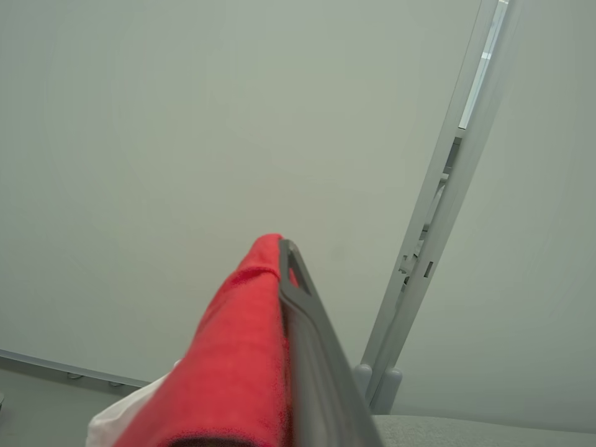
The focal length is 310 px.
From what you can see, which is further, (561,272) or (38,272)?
(561,272)

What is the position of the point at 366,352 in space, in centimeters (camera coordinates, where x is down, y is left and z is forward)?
(28.1, -14.7, 67.6)

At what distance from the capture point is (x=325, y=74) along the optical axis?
0.534 m

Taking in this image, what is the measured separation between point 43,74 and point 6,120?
11.7 cm

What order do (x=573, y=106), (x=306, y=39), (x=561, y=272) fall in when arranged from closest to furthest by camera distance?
1. (x=306, y=39)
2. (x=573, y=106)
3. (x=561, y=272)

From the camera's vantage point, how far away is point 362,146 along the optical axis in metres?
0.572

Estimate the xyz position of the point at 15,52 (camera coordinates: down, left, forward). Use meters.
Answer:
(-0.302, 0.493, 0.464)

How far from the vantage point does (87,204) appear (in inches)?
21.59

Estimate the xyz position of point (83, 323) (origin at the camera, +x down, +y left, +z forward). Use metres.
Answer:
(0.219, 0.466, 0.611)

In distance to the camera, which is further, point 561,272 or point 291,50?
point 561,272

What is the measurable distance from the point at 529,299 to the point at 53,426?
1.033 metres

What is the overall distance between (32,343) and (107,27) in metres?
0.682

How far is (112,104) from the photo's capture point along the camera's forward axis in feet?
1.659

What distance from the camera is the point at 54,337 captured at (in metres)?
0.615

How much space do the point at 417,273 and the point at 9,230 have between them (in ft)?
2.737

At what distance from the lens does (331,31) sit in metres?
0.517

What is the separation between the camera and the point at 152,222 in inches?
22.41

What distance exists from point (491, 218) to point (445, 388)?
0.395 m

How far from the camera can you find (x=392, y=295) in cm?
65.0

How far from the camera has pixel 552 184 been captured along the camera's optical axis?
2.013 feet

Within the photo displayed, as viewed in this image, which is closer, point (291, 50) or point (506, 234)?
point (291, 50)

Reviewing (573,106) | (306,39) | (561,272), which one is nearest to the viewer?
(306,39)

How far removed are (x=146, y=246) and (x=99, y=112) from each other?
263mm
